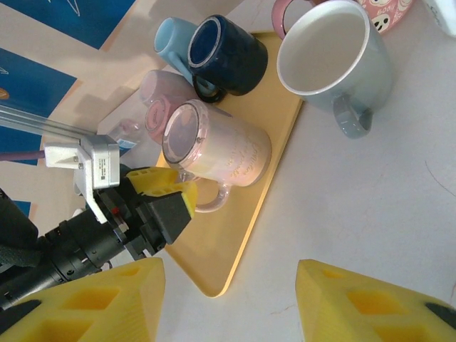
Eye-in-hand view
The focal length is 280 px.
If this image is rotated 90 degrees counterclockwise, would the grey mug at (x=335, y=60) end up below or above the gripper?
Above
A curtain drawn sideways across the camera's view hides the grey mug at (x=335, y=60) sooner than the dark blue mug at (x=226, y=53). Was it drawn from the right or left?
Right
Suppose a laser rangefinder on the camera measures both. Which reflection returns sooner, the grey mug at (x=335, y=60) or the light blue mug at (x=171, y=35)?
The grey mug
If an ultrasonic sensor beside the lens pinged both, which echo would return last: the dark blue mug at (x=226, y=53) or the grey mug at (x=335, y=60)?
The dark blue mug
